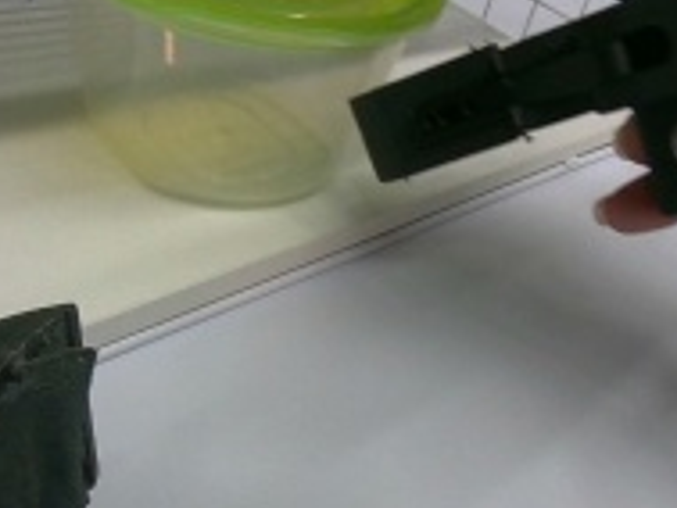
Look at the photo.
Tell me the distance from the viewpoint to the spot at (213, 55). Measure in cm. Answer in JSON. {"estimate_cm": 19.6}
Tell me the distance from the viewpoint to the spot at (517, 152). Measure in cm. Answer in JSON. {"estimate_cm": 29.7}
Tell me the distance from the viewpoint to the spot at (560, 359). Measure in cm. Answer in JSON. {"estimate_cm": 22.8}
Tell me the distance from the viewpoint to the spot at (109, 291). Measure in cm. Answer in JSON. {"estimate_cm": 19.1}
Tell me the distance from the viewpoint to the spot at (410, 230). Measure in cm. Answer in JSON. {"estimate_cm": 26.0}
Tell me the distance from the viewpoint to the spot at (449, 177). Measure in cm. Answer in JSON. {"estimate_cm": 27.1}
